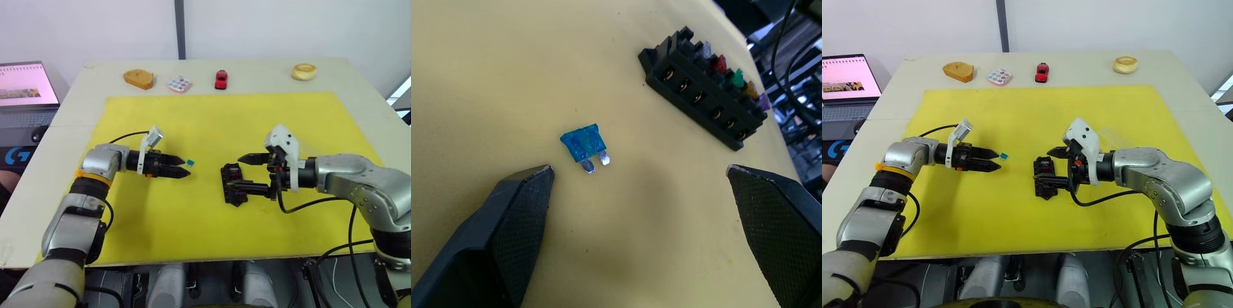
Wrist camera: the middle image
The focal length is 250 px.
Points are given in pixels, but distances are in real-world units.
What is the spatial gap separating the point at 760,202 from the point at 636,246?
5.0 cm

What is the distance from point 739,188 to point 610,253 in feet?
0.177

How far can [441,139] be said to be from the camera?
0.264 feet

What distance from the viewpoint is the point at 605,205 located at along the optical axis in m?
0.106

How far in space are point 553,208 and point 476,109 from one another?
0.149 feet

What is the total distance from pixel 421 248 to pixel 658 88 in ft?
0.517

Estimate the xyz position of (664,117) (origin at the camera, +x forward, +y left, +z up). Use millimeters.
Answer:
(176, -33, 25)

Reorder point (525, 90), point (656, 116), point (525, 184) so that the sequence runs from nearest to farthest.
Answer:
point (525, 184) → point (525, 90) → point (656, 116)

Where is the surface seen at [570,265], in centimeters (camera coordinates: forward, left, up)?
(8.6, 1.6, -3.8)

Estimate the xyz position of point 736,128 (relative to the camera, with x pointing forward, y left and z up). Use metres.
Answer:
(0.202, -0.095, 0.020)

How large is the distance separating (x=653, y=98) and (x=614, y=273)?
0.122 metres

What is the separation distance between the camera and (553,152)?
104 millimetres

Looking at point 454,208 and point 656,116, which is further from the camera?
point 656,116

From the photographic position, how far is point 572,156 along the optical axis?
10.8cm

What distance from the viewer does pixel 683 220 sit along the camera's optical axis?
12.7 cm

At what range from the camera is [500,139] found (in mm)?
93

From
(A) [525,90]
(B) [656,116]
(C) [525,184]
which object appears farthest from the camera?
(B) [656,116]

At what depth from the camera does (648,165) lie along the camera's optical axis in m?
0.132

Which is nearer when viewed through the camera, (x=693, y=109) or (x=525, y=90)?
(x=525, y=90)

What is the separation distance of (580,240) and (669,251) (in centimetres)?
4.4

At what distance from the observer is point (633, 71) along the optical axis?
0.179 m

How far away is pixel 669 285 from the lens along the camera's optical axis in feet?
0.342

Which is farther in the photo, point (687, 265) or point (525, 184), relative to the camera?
point (687, 265)
